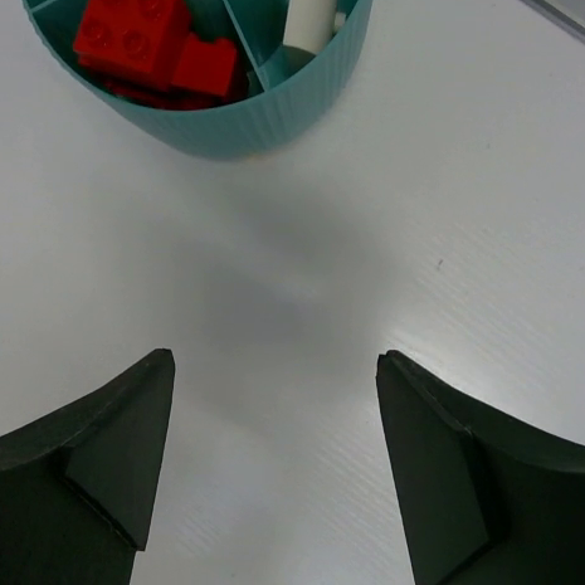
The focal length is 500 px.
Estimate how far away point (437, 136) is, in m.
0.274
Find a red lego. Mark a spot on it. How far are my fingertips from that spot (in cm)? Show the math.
Where the fingertips would meet: at (274, 361), depth ≈ 14.9 cm
Red lego: at (136, 25), depth ≈ 18.0 cm
Forward = object depth - fingertip depth = 18.0 - 14.9 = 3.1 cm
Right of the fingertips ≈ -5.1 cm
Down from the fingertips ≈ -11.8 cm
Straight-line distance = √(forward² + right² + down²) = √(3.1² + (-5.1)² + (-11.8)²) = 13.2 cm
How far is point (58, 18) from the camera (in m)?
0.204
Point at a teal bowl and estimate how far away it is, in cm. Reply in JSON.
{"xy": [244, 11], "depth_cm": 20.4}
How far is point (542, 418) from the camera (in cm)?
26.8
